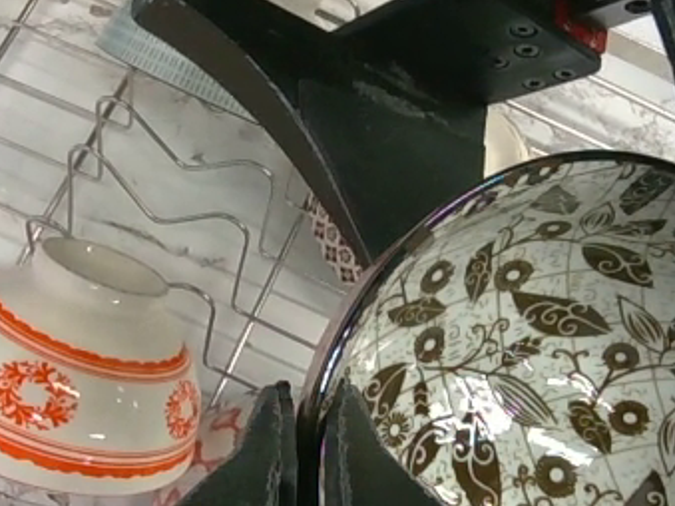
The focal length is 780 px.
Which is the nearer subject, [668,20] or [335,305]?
[668,20]

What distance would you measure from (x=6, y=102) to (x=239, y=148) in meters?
0.123

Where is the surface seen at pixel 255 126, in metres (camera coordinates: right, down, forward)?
(-0.044, -0.067, 0.425)

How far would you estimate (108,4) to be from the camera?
435mm

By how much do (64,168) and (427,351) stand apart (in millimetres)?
284

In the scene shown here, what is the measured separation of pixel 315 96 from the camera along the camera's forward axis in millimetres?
187

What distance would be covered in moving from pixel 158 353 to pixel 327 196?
0.112m

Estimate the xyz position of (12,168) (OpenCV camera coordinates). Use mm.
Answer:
(-165, -43, 396)

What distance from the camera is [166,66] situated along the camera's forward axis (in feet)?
0.970

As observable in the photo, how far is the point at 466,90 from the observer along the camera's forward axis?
21.1cm

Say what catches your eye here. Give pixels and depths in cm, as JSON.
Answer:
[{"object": "leaf-patterned bowl", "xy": [572, 363], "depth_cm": 18.7}, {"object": "orange-banded bowl", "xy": [54, 383], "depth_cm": 24.3}]

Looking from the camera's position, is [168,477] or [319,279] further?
[319,279]

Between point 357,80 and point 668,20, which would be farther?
point 357,80

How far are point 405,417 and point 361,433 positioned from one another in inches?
2.37

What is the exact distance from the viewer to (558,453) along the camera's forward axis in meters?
0.188

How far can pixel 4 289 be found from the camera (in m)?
0.261

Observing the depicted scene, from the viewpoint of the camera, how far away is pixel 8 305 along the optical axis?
255mm

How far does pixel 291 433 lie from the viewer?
0.115m
